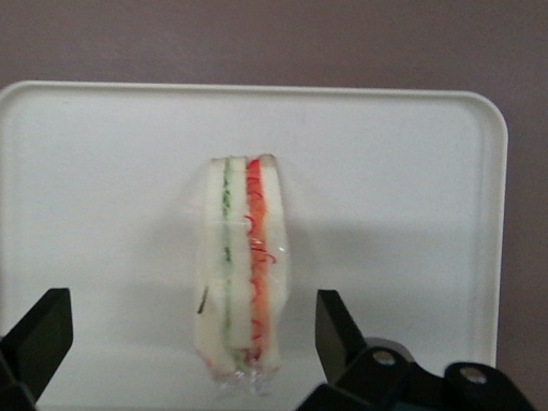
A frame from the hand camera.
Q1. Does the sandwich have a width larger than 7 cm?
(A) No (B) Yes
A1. (A)

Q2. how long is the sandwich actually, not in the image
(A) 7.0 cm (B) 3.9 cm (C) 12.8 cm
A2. (C)

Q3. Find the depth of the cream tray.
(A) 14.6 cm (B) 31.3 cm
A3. (B)

